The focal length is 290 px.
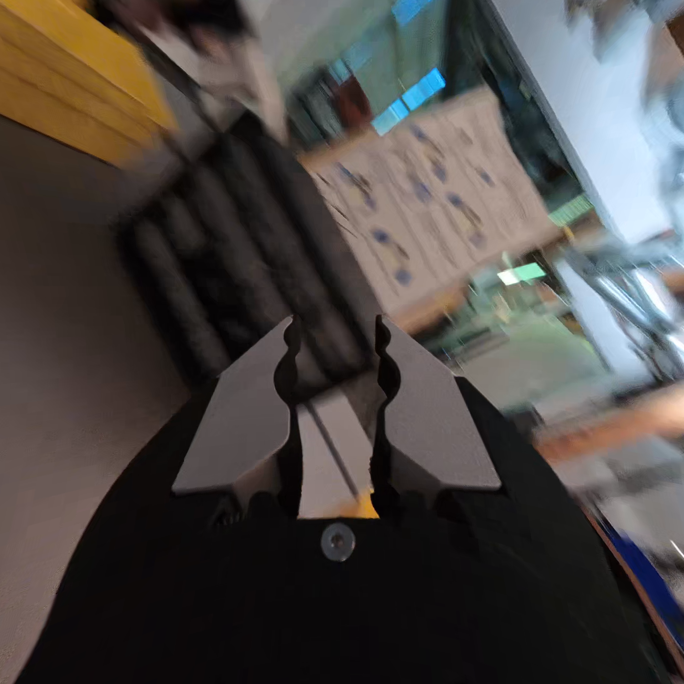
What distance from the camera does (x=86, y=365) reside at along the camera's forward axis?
24.6cm

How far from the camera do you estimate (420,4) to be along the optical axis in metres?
3.28

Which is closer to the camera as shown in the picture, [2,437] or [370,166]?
[2,437]

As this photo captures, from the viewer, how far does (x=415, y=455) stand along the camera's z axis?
6.9 centimetres

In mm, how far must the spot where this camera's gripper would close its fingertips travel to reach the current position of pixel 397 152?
483

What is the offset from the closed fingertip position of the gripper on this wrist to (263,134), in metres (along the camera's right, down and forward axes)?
(-0.067, -0.169, 0.098)

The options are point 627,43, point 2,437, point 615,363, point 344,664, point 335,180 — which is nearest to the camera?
point 344,664

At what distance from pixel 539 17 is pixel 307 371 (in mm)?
3401

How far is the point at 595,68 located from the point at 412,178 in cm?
287.7

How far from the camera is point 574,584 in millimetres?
48

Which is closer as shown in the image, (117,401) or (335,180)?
(117,401)

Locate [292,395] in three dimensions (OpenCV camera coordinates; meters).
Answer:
(-0.048, 0.052, 0.281)

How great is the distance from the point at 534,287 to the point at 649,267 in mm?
1974

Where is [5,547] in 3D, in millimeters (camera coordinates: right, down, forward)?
(-196, 120, 167)

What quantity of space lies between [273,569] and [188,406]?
0.05 m

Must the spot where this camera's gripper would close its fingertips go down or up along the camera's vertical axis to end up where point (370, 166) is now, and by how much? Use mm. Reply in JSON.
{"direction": "up", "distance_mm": 291}

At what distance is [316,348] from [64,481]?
8.09 inches

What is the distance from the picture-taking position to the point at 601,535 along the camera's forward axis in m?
1.71

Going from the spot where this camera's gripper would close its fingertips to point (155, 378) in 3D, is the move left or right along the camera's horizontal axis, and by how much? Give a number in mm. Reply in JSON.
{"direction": "left", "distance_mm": 190}

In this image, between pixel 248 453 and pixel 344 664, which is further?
pixel 248 453

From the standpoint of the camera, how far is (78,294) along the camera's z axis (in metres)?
0.27

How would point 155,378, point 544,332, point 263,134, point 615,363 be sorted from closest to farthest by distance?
1. point 263,134
2. point 155,378
3. point 615,363
4. point 544,332

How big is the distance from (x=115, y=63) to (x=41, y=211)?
10.19 inches

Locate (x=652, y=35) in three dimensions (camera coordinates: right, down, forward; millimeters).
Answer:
(2132, -2110, 1972)

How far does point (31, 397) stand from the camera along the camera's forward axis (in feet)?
0.68

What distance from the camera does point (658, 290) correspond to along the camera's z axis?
2.55m

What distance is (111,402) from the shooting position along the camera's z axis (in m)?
0.25
